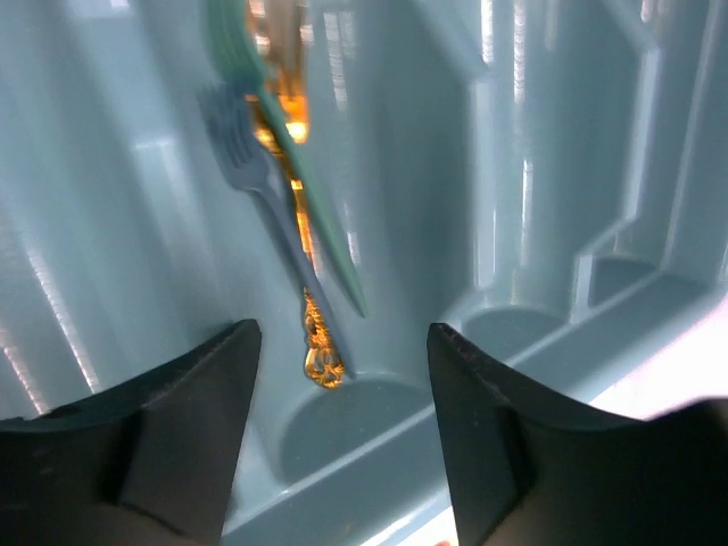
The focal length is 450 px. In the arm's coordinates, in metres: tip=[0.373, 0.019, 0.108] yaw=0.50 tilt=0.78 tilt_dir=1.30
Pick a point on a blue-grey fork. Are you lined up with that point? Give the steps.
Blue-grey fork: at (245, 159)
Where the gripper would land if lowered vertically: (248, 263)
Error right in the picture ≈ 0.002 m
Error up in the picture ≈ 0.049 m
Picture right, in the arm's axes = (cos(yaw), sin(yaw)) = (cos(0.50), sin(0.50)) = (0.878, 0.479)
Picture up, in the arm's axes = (-sin(yaw), cos(yaw)) = (-0.479, 0.878)
Move = error right × picture right + error up × picture up = 0.002 × (0.878, 0.479) + 0.049 × (-0.479, 0.878) = (-0.022, 0.044) m
New position = tip + move = (0.373, 0.019) + (-0.022, 0.044) = (0.351, 0.063) m
Distance to move = √((-0.022)² + 0.044²) = 0.049 m
Lined up (within 0.02 m)? 0.049 ≥ 0.02, so no
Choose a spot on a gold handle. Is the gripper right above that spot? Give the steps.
Gold handle: at (319, 347)
Where the gripper would land if lowered vertically: (248, 263)
Error right in the picture ≈ 0.036 m
Error up in the picture ≈ -0.055 m
Picture right, in the arm's axes = (cos(yaw), sin(yaw)) = (cos(0.50), sin(0.50)) = (0.878, 0.479)
Picture up, in the arm's axes = (-sin(yaw), cos(yaw)) = (-0.479, 0.878)
Move = error right × picture right + error up × picture up = 0.036 × (0.878, 0.479) + (-0.055) × (-0.479, 0.878) = (0.058, -0.031) m
New position = tip + move = (0.373, 0.019) + (0.058, -0.031) = (0.431, -0.012) m
Distance to move = √(0.058² + (-0.031)²) = 0.066 m
Lined up (within 0.02 m)? 0.066 ≥ 0.02, so no
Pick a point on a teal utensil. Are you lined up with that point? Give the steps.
Teal utensil: at (332, 239)
Where the gripper would land if lowered vertically: (248, 263)
Error right in the picture ≈ 0.042 m
Error up in the picture ≈ 0.009 m
Picture right, in the arm's axes = (cos(yaw), sin(yaw)) = (cos(0.50), sin(0.50)) = (0.878, 0.479)
Picture up, in the arm's axes = (-sin(yaw), cos(yaw)) = (-0.479, 0.878)
Move = error right × picture right + error up × picture up = 0.042 × (0.878, 0.479) + 0.009 × (-0.479, 0.878) = (0.033, 0.028) m
New position = tip + move = (0.373, 0.019) + (0.033, 0.028) = (0.406, 0.047) m
Distance to move = √(0.033² + 0.028²) = 0.043 m
Lined up (within 0.02 m)? 0.043 ≥ 0.02, so no
